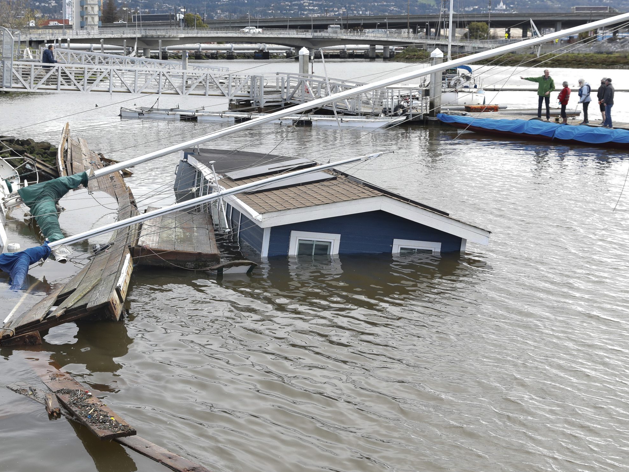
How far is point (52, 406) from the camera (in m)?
7.699
